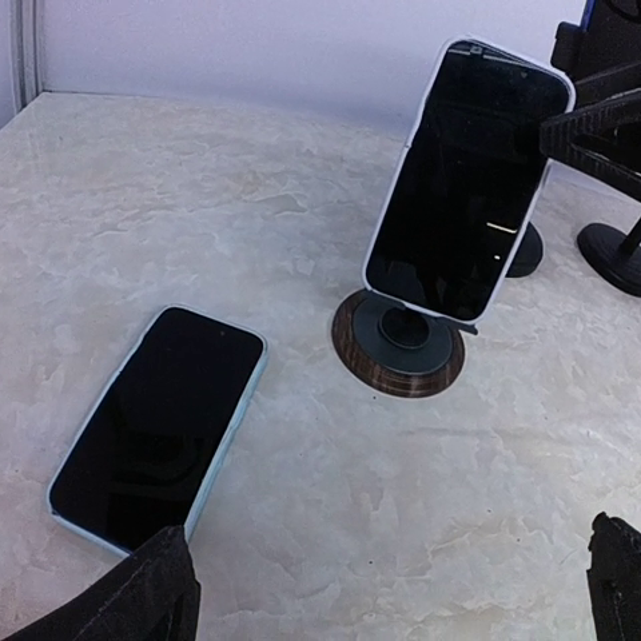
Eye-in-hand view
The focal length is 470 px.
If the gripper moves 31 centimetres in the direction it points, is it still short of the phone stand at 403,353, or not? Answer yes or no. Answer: no
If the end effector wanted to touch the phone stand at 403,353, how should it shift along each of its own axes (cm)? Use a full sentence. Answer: It's 1.1 centimetres to the right, 6.6 centimetres down and 20.2 centimetres forward in the gripper's frame.
